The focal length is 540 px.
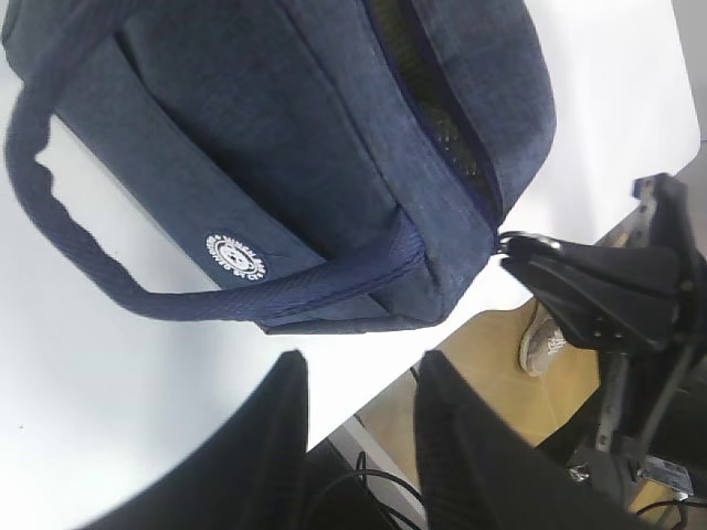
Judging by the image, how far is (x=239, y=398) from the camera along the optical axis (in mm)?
360

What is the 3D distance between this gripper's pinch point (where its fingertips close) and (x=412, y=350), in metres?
0.327

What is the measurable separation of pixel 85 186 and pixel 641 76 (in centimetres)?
57.3

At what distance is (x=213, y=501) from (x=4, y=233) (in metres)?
0.274

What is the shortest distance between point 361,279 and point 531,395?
156.5cm

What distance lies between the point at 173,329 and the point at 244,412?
0.858 feet

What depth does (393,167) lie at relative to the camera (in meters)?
0.160

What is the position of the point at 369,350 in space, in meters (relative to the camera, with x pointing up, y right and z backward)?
(-0.079, 0.012, -0.416)

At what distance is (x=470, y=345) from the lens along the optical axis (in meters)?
1.440

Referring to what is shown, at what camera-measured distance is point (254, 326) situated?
0.362 metres

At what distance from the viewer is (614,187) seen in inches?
23.03

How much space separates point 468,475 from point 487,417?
0.64 inches

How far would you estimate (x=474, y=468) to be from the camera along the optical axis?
0.244ft

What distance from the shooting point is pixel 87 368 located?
0.308 metres

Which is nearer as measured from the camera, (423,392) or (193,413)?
(423,392)

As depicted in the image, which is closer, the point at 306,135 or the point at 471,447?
the point at 471,447

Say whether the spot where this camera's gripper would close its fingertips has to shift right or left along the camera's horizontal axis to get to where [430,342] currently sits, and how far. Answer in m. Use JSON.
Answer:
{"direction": "right", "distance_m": 0.061}

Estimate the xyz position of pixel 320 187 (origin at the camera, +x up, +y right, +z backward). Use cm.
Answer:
(2.0, -1.1, -17.5)

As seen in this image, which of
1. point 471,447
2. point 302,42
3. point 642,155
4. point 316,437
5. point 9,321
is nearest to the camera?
point 471,447

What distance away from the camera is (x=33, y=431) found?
0.969 feet

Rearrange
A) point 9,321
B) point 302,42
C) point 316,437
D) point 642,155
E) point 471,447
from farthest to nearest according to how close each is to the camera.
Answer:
point 642,155 > point 316,437 > point 9,321 > point 302,42 > point 471,447

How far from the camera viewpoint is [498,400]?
151.4 centimetres

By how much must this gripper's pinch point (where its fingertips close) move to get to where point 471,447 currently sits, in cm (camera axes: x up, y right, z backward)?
(0.6, 1.4, 4.0)

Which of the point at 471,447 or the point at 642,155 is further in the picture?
the point at 642,155

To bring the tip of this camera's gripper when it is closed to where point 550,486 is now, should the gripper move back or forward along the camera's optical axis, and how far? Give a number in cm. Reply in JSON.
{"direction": "back", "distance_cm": 5.0}

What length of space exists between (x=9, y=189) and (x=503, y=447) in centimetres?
29.2

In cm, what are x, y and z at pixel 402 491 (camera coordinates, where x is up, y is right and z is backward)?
(-29.4, 5.9, -65.6)
